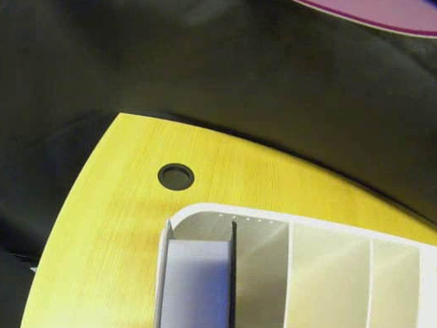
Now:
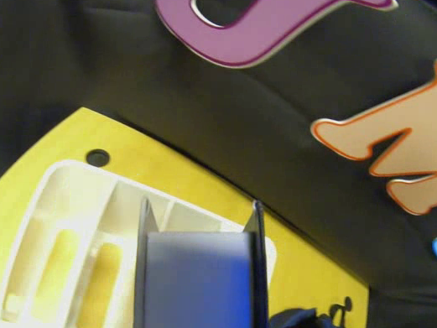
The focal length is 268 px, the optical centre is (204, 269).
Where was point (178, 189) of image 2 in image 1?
[291, 199]
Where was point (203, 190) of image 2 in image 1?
[319, 188]
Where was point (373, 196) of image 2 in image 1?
out of view
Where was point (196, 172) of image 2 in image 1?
[302, 167]
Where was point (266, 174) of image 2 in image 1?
[396, 159]
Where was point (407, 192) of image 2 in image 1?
out of view
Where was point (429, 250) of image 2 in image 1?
out of view
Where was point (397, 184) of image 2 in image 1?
out of view
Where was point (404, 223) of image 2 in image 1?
out of view
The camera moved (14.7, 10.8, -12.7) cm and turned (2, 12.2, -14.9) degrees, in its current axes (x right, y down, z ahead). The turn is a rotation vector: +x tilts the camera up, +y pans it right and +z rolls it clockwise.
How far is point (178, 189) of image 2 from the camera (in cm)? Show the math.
In image 1: (291, 199)
Lens distortion: too large to triangulate
Depth ~ 56.9 cm
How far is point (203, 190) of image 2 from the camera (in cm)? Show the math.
In image 1: (319, 188)
Lens distortion: too large to triangulate
Depth ~ 60.1 cm
